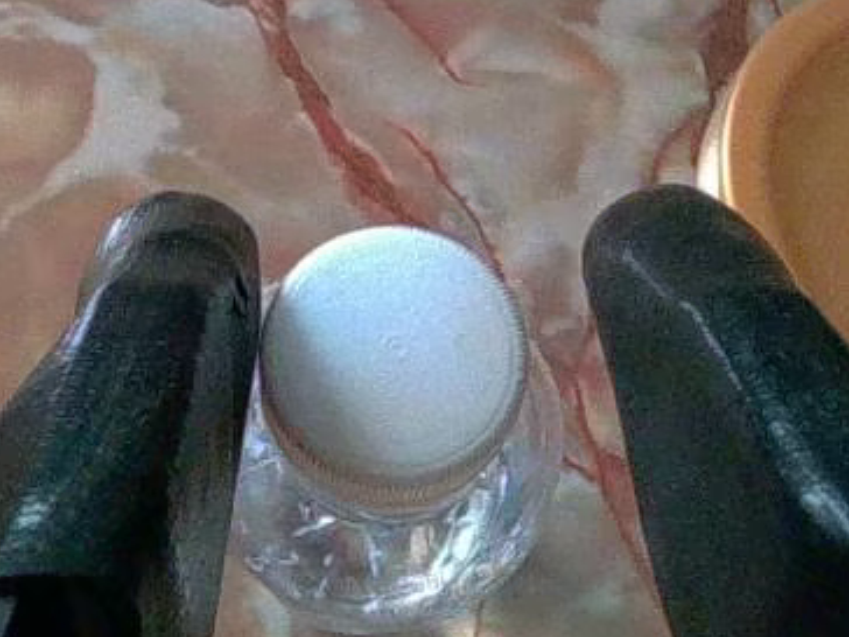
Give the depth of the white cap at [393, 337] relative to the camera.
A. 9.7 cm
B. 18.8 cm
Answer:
A. 9.7 cm
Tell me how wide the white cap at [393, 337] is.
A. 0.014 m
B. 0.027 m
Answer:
B. 0.027 m
